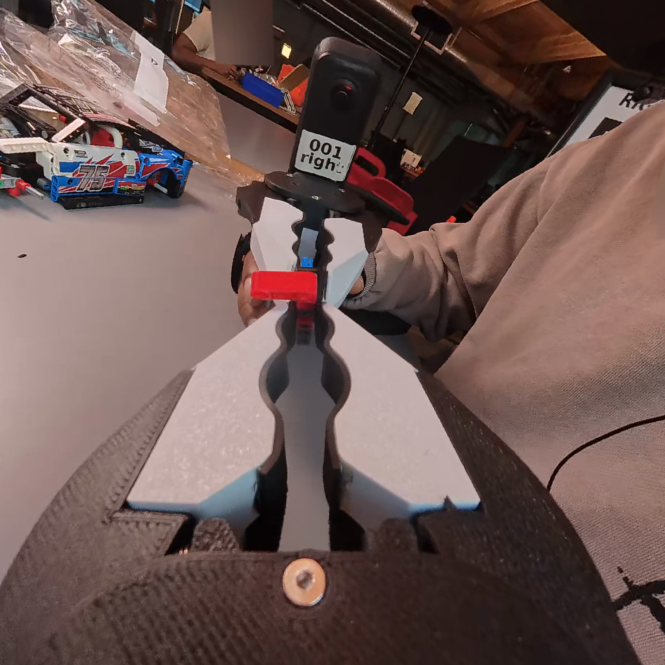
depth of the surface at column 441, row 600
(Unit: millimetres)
Depth: 49 mm.
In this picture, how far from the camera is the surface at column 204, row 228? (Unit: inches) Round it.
I'd estimate 17 in.
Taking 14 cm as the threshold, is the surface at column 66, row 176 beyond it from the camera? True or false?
true
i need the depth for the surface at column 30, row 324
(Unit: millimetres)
That's 196 mm.
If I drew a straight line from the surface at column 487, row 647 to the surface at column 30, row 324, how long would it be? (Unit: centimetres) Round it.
approx 25 cm
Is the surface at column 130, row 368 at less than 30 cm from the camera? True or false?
true
